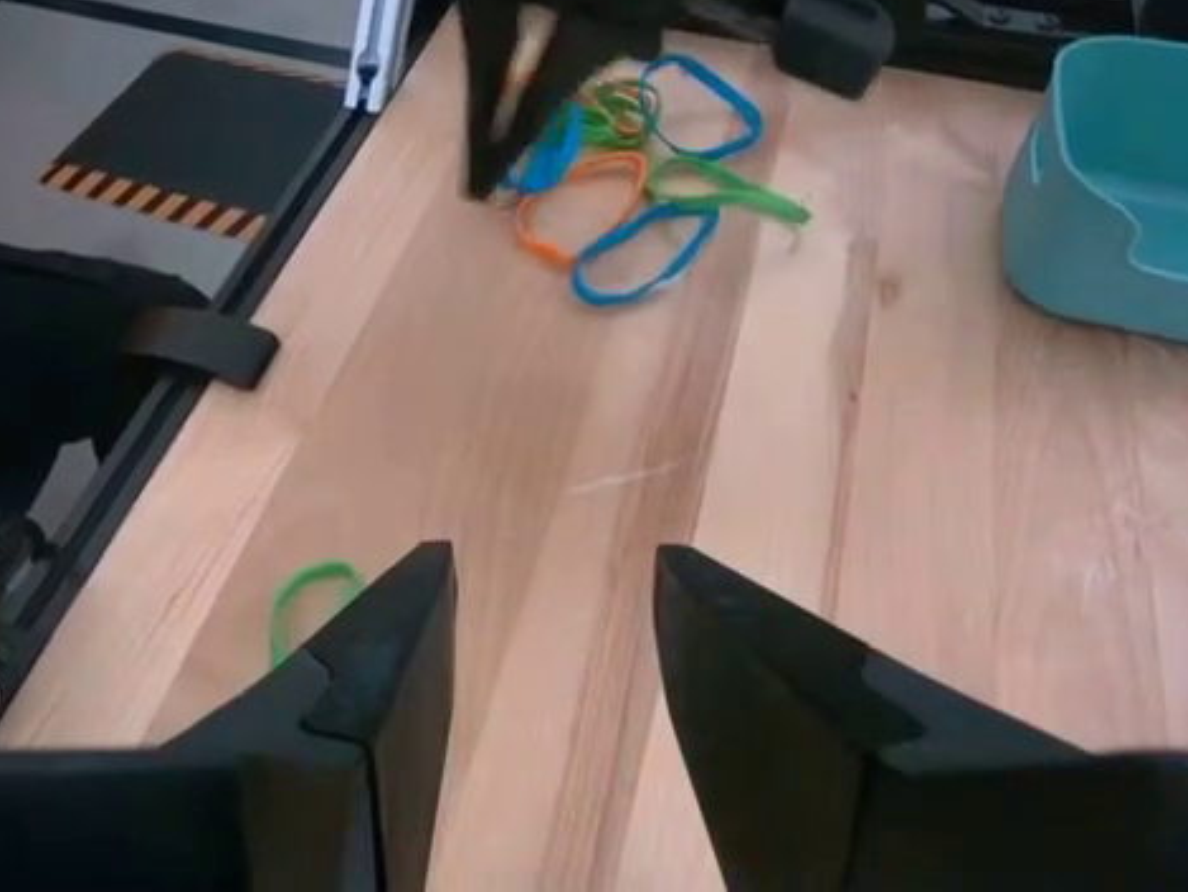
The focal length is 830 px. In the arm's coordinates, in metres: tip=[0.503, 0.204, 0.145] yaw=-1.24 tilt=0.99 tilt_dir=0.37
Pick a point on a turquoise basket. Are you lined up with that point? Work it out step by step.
Turquoise basket: at (1166, 285)
Spot straight below the gripper: (548, 815)
Error right in the picture ≈ 0.221 m
Error up in the picture ≈ 0.161 m
Picture right, in the arm's axes = (cos(yaw), sin(yaw)) = (cos(-1.24), sin(-1.24)) = (0.325, -0.946)
Picture up, in the arm's axes = (-sin(yaw), cos(yaw)) = (0.946, 0.325)
Move = error right * picture right + error up * picture up = 0.221 * (0.325, -0.946) + 0.161 * (0.946, 0.325) = (0.224, -0.157) m
New position = tip + move = (0.503, 0.204) + (0.224, -0.157) = (0.727, 0.047) m
Distance to move = sqrt(0.224^2 + (-0.157)^2) = 0.274 m
Lined up (within 0.02 m)? 0.274 >= 0.02, so no
